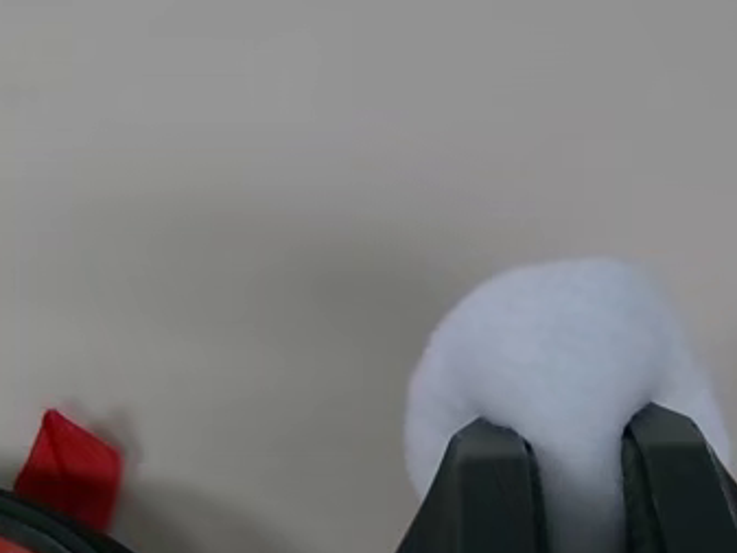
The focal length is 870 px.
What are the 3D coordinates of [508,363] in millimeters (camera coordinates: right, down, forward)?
(14, 9, 84)

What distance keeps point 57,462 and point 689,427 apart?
0.194m

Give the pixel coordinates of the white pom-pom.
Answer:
[563, 357]

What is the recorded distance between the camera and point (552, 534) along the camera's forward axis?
75 millimetres

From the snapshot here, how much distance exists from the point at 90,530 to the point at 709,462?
18.0 centimetres

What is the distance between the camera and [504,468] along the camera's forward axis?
7.2 centimetres

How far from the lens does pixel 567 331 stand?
84 mm

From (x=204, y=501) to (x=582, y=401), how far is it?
0.164 m

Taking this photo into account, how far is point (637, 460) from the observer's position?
0.239ft

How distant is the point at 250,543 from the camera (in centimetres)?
21.7

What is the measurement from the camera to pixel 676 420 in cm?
7.9

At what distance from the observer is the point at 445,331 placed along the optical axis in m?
0.095

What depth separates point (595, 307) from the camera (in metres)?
0.087

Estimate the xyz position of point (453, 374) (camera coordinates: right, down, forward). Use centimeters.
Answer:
(0.9, 1.0, 9.1)
